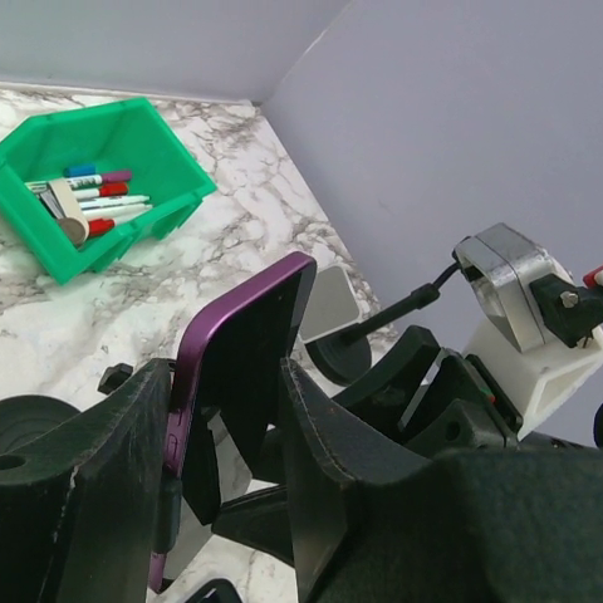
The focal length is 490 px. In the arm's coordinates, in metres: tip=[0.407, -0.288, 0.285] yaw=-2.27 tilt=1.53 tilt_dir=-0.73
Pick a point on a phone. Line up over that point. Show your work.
Phone: at (238, 339)
Going straight down, the gripper lands at: (224, 370)
Offset right in the picture: about 0.000 m
Offset up in the picture: about 0.008 m
Picture right, in the arm's axes = (cos(yaw), sin(yaw)) = (cos(-2.27), sin(-2.27)) = (-0.644, -0.765)
Picture up, in the arm's axes = (-sin(yaw), cos(yaw)) = (0.765, -0.644)
Move = offset right * picture right + offset up * picture up = 0.000 * (-0.644, -0.765) + 0.008 * (0.765, -0.644) = (0.006, -0.005) m
Target = tip + move = (0.407, -0.288) + (0.006, -0.005) = (0.413, -0.293) m
Distance to move = sqrt(0.006^2 + (-0.005)^2) = 0.008 m
Lined up already (within 0.02 m)? 0.008 < 0.02, so yes
